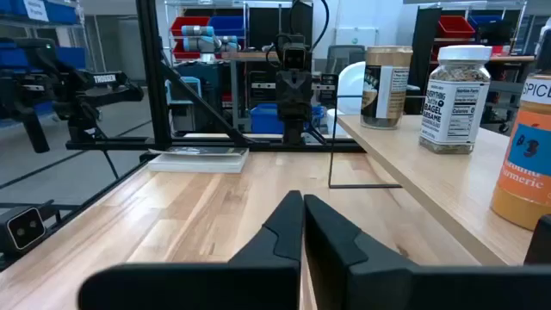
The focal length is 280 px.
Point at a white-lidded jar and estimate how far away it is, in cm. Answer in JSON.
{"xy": [458, 86], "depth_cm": 26.8}
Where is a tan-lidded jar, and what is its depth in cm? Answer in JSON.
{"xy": [387, 58], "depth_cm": 36.4}
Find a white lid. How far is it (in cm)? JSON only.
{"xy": [477, 52], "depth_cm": 25.8}
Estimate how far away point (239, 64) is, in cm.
295.5
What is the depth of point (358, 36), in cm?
467.1
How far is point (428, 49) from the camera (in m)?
4.043
